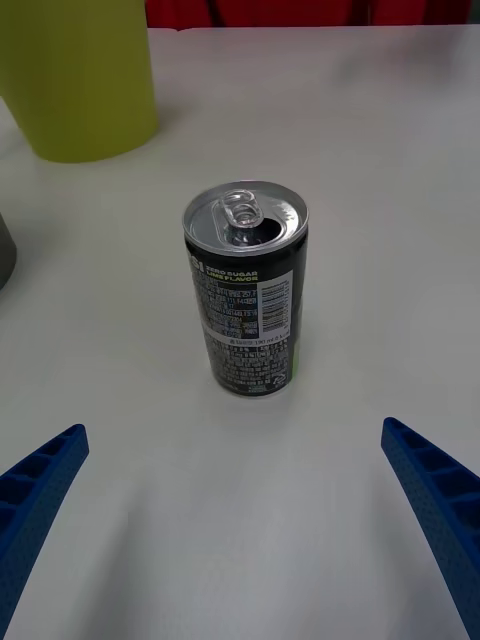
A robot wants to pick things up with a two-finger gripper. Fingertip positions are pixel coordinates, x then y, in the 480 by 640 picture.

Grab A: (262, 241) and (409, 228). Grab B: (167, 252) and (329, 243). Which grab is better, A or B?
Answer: B

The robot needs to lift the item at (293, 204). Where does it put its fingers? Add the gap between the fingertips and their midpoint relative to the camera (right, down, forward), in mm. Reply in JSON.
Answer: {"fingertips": [[171, 272], [328, 261]], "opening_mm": 74, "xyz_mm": [5, -26, 184]}

